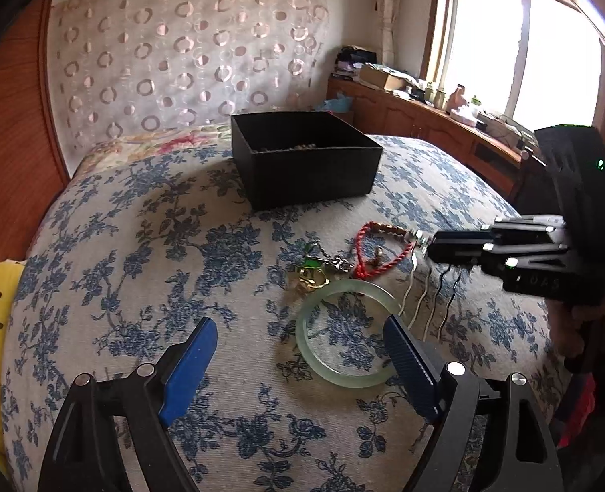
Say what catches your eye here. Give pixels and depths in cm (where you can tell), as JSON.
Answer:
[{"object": "box", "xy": [305, 161], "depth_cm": 19.7}, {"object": "bed", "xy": [141, 262], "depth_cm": 16.3}, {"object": "bangle", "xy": [343, 336]}]

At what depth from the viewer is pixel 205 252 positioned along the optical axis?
177mm

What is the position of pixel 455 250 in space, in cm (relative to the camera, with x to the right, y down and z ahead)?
(11.1, 0.3, 15.4)

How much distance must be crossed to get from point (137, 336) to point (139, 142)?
1325 mm

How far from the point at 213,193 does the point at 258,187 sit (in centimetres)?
6.5

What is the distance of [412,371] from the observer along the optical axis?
0.077 m

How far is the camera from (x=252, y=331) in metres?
0.137

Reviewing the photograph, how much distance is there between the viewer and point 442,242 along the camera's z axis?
0.163 metres

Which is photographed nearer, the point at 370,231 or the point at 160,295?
the point at 160,295

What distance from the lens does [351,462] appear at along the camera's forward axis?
0.086 metres

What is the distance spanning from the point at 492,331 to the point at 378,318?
10.5 cm

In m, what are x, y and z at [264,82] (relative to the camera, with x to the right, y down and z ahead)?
(-0.321, -1.392, 1.744)

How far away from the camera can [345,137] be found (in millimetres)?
267

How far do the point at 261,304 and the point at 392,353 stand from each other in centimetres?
8.6

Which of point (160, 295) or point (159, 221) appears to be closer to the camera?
point (160, 295)

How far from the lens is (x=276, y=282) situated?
0.165m

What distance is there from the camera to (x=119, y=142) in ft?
3.173
